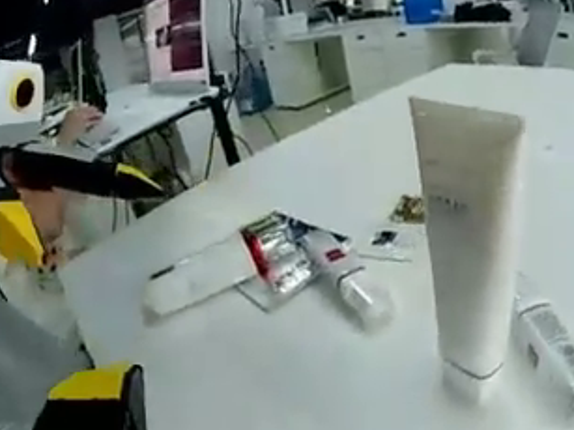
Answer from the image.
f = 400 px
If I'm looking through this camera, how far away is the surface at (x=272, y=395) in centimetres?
27.4 centimetres
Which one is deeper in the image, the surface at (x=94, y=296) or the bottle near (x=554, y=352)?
the surface at (x=94, y=296)
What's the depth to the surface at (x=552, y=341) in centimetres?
20.0 centimetres
